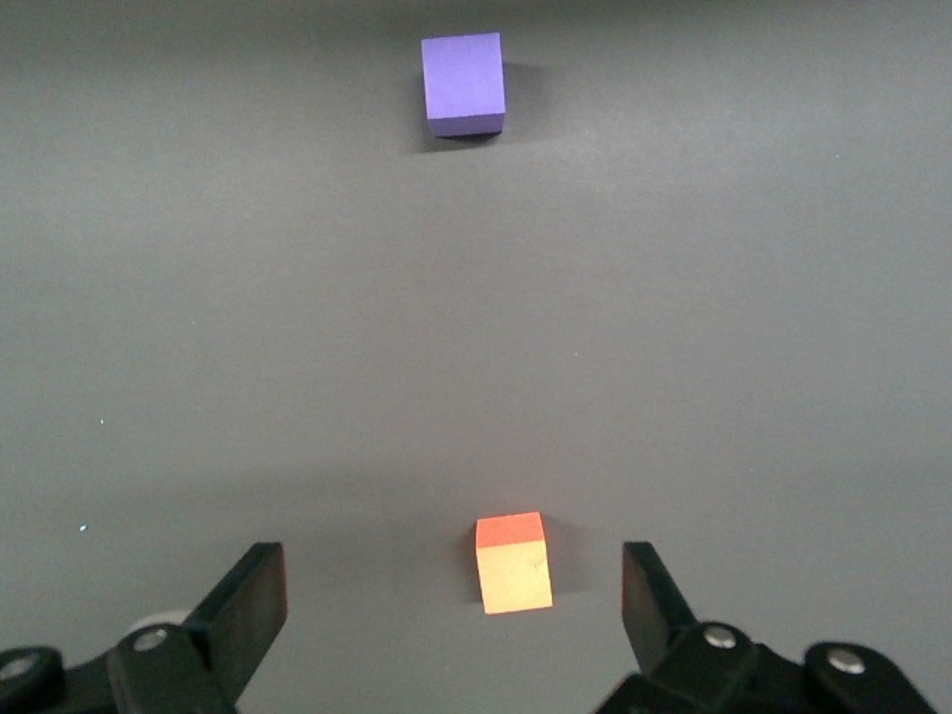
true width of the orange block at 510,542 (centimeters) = 5.9
